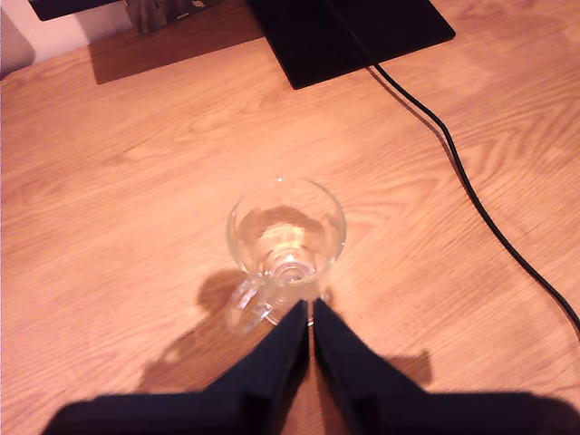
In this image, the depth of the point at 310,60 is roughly 42 cm.
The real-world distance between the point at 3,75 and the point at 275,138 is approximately 30 cm.
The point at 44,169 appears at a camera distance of 37 cm.
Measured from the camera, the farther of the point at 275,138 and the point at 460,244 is the point at 275,138.
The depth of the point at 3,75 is 43 cm.
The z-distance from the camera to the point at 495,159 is 36 cm.
